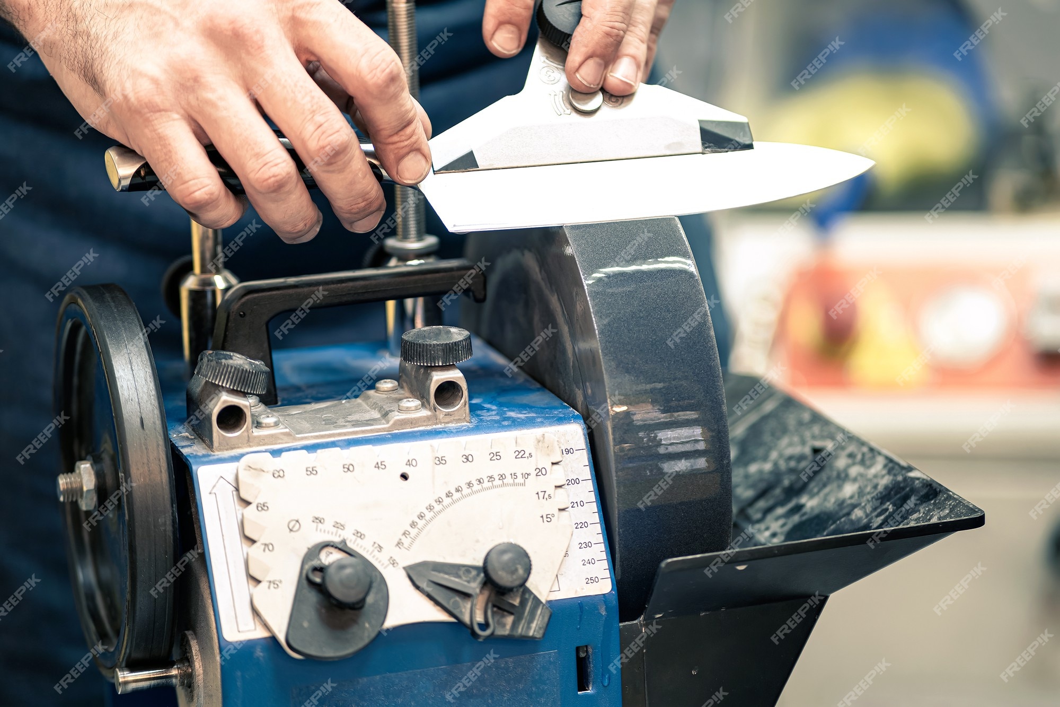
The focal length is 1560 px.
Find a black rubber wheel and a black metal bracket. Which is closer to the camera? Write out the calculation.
Black rubber wheel: pixel (123, 479), depth ≈ 66.4 cm
Black metal bracket: pixel (328, 292), depth ≈ 76.1 cm
Comparison: 66.4 < 76.1
Answer: black rubber wheel
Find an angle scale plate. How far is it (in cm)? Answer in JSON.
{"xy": [415, 517], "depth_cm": 67.1}
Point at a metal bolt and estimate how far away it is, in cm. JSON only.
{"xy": [151, 677], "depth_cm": 69.7}
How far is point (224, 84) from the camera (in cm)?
68.3
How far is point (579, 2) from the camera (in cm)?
76.5
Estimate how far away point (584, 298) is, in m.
0.703
